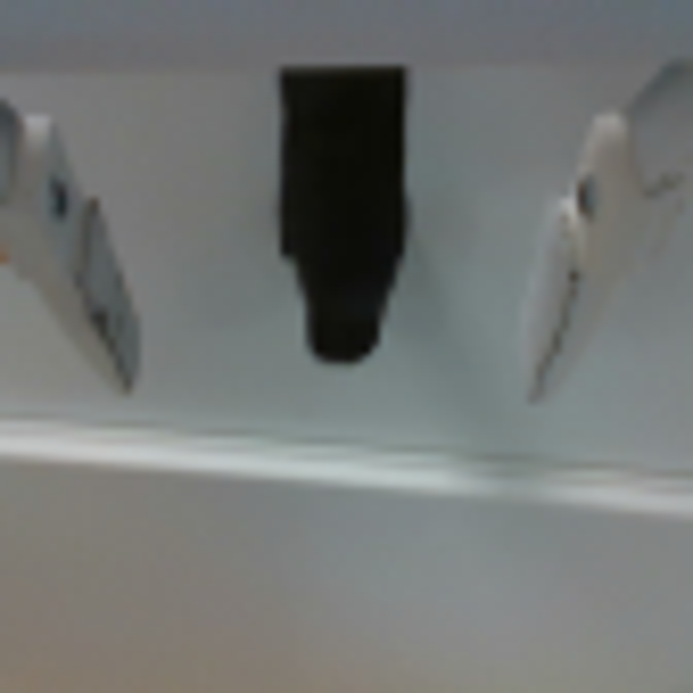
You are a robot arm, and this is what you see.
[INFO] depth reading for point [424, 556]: 364 mm
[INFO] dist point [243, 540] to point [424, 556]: 77 mm
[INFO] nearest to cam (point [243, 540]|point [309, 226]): Point [309, 226]
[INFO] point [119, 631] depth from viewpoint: 420 mm
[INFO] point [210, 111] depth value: 278 mm
